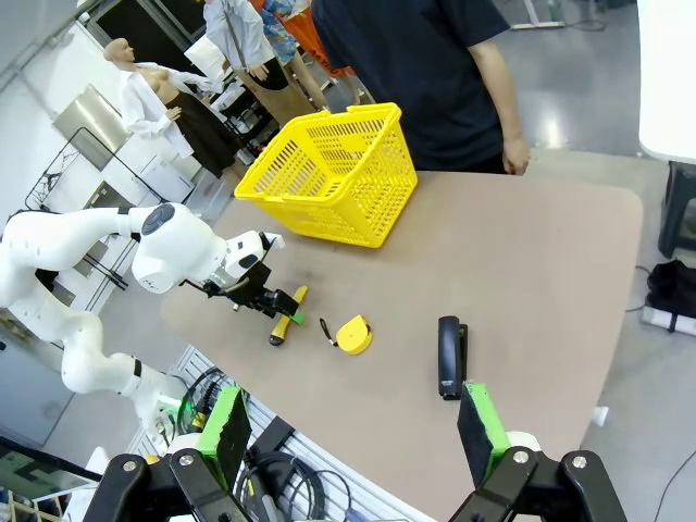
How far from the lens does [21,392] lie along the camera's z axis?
9.732ft

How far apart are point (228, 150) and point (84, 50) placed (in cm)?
276.2

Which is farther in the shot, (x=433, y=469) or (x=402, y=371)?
(x=402, y=371)

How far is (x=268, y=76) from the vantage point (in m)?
2.044

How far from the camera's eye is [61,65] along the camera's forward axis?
9.941ft

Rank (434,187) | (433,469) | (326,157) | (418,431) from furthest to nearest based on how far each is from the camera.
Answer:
(326,157)
(434,187)
(418,431)
(433,469)

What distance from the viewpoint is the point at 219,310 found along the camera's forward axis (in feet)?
3.198

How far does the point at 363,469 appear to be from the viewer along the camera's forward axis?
540 mm

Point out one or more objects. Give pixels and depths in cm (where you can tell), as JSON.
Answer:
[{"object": "black stapler", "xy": [451, 355], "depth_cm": 52.5}, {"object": "yellow basket", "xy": [338, 173]}, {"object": "small yellow tape measure", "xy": [352, 334], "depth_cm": 67.2}, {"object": "yellow-and-black utility knife", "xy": [285, 321], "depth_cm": 79.4}]

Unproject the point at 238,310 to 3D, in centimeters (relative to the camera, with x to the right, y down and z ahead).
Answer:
(-26.5, 10.0, 92.6)

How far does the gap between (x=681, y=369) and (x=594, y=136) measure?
52.93 inches

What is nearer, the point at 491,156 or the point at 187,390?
the point at 491,156

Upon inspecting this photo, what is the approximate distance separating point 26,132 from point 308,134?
4.057 meters

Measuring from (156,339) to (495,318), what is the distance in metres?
2.965

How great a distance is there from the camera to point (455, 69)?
0.822 metres

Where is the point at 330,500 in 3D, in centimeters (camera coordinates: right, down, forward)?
(-3.6, 45.3, 67.9)

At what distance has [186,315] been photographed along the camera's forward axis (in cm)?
104.9

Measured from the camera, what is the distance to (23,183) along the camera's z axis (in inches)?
121.79
